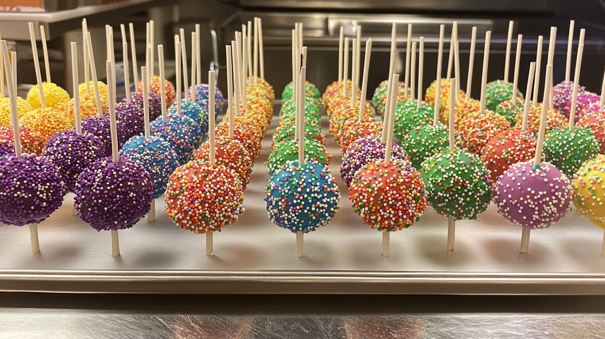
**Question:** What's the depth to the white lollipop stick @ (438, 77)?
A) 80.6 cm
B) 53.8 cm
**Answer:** B)

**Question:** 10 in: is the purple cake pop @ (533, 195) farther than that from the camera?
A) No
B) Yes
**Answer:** B)

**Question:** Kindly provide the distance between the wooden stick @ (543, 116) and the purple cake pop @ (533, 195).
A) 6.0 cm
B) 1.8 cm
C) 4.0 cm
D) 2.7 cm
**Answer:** C)

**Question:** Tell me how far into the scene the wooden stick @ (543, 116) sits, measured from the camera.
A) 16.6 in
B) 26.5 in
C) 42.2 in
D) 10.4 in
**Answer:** A)

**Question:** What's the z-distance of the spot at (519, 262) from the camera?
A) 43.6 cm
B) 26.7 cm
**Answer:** A)

